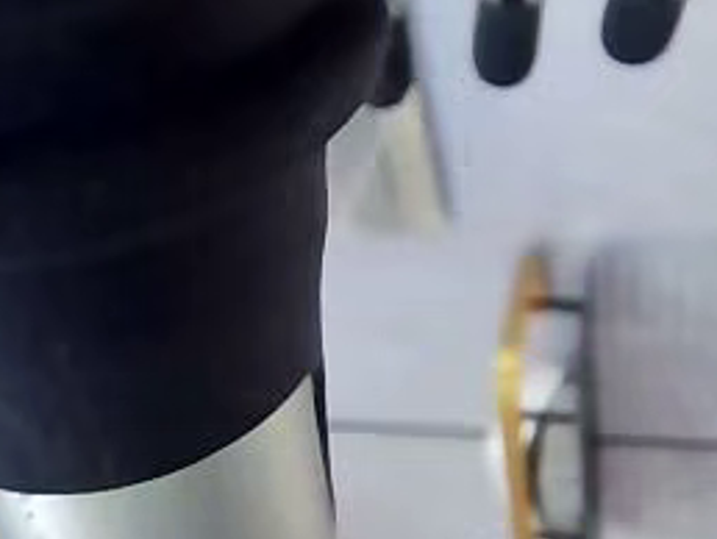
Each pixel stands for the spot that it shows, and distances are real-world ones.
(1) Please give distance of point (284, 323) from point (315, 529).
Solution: around 3 centimeters
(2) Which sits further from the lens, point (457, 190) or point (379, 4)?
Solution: point (457, 190)
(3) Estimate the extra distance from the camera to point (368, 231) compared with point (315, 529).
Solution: around 51 centimeters
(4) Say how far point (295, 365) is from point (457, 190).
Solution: around 49 centimeters
